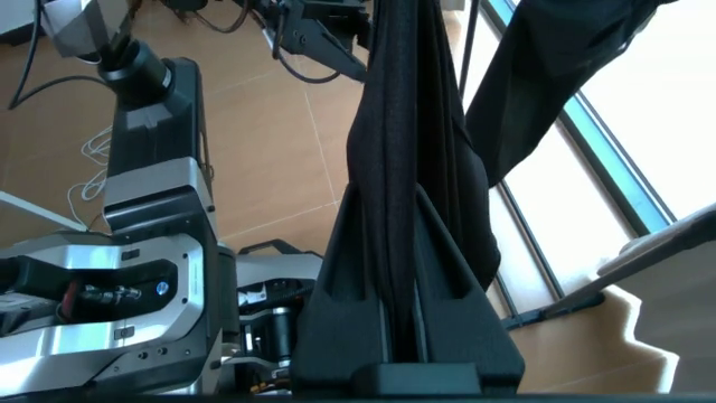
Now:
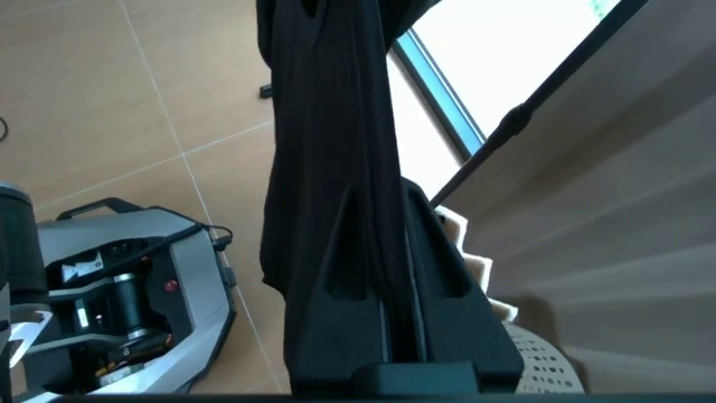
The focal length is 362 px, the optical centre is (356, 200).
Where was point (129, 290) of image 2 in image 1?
[283, 323]
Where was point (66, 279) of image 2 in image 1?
[240, 304]
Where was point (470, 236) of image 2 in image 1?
[638, 322]
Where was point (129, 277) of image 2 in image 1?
[284, 310]
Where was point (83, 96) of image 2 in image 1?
[264, 149]
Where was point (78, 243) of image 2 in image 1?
[251, 276]
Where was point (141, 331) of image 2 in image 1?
[288, 362]
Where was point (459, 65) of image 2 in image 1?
[630, 119]
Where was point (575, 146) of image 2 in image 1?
out of view
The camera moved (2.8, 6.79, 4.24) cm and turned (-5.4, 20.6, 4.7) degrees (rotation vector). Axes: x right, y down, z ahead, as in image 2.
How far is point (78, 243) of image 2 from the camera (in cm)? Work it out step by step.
Same point in image 1: (251, 276)
Lens distortion: small
Corrected for the turn = (251, 276) rotated by (5.4, -20.6, -4.7) degrees = (96, 267)
Parallax in y = 267 − 243 = 24 px
Pixels from centre = 267 − 200 = 67 px
Depth = (focal length × move down − pixels from centre × move ahead) / parallax = (362 × 6.79 − 67 × 4.24) / 24 = (2457.98 − 284.08) / 24 = 2173.9 / 24 = 90.6 cm
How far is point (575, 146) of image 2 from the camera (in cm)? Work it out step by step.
Same point in image 1: out of view, so can't triangulate
Depth by eye ≈ 75.5 cm
